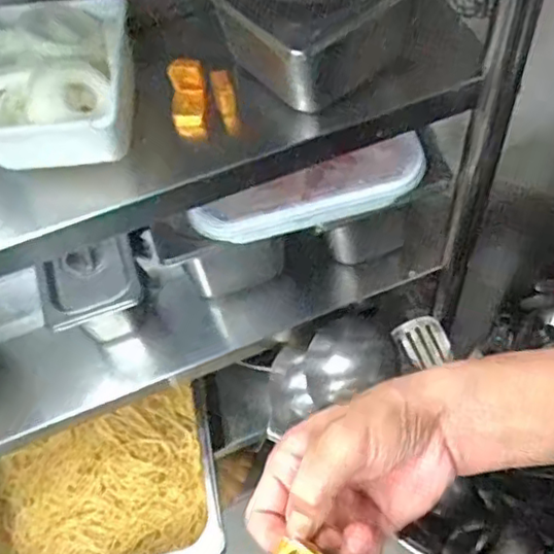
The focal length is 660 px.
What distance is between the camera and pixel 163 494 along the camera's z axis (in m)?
0.999

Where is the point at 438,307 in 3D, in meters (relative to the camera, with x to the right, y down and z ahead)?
(0.256, 0.048, 1.038)

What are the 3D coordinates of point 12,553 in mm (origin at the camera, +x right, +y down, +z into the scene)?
(-378, 398, 994)

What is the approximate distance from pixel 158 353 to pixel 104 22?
44.9cm

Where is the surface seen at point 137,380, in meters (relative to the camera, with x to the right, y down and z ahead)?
(-0.178, 0.133, 0.875)

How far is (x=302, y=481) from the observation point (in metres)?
0.335

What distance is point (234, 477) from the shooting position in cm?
131.9

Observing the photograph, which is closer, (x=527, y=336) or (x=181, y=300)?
(x=181, y=300)

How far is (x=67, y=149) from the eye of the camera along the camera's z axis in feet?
1.654

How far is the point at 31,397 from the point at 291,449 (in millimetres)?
607

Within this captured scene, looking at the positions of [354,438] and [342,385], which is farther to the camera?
[342,385]

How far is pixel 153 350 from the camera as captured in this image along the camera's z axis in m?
0.870

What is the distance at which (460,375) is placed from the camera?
1.270 ft

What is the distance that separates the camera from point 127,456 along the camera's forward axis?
996mm

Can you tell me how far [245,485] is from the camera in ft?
4.315

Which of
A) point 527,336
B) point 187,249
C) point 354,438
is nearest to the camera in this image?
point 354,438

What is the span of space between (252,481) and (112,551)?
394mm

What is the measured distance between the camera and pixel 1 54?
0.522 m

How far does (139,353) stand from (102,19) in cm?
44.7

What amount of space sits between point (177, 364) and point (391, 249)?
1.041 ft

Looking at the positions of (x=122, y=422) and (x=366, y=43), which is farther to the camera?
(x=122, y=422)

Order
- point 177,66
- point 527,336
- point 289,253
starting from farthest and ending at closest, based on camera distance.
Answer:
point 527,336
point 289,253
point 177,66

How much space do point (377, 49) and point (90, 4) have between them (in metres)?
0.247
